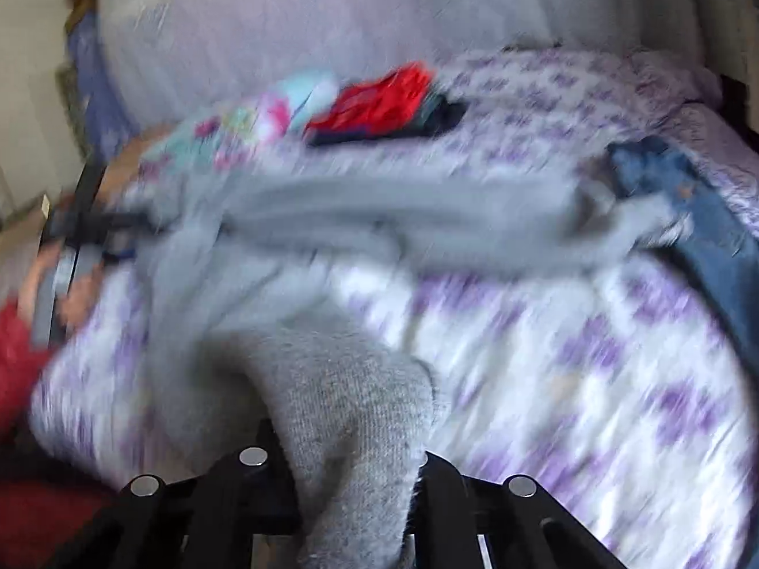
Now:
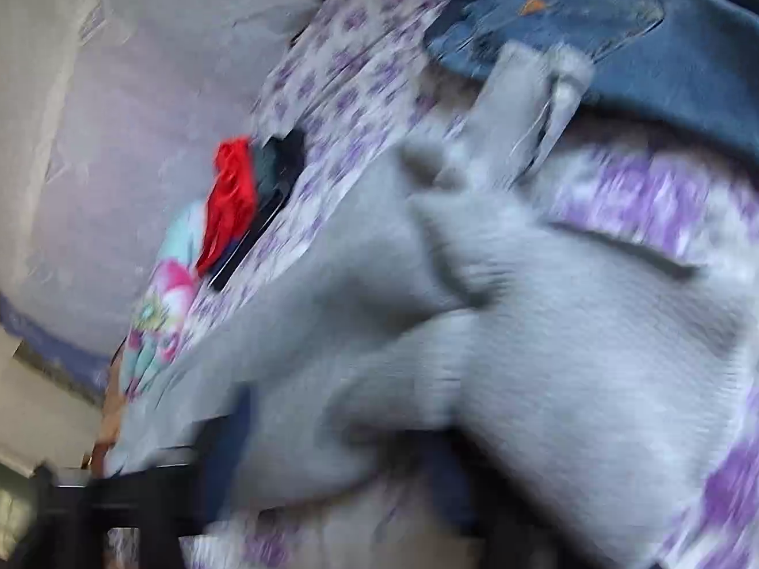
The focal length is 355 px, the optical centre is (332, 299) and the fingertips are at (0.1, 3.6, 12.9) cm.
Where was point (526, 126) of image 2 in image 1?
[651, 235]
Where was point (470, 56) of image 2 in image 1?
[636, 179]
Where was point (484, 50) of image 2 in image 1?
[645, 185]
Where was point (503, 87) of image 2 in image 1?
[647, 208]
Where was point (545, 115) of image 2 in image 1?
[656, 235]
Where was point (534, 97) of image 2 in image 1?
[658, 224]
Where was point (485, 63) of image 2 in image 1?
[641, 190]
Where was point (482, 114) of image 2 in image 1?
[629, 209]
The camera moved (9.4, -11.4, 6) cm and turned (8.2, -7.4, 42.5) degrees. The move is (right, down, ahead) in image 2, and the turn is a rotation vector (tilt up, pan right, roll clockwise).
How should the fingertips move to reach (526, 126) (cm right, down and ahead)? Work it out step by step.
Match in image 1: (651, 235)
Lens distortion: too large to triangulate
Depth by eye ~ 11.5 cm
Right of the camera ~ 7.8 cm
Down from the camera ~ -7.0 cm
Offset = (right, down, depth) - fingertips = (7.8, -7.0, 11.5) - (0.1, 3.6, 12.9) = (7.7, -10.6, -1.4) cm
Between the fingers? no
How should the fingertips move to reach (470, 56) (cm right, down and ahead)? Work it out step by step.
Match in image 1: (636, 179)
Lens distortion: too large to triangulate
Depth by eye ~ 18.4 cm
Right of the camera ~ 9.3 cm
Down from the camera ~ -16.4 cm
Offset = (right, down, depth) - fingertips = (9.3, -16.4, 18.4) - (0.1, 3.6, 12.9) = (9.2, -20.0, 5.5) cm
Between the fingers? no
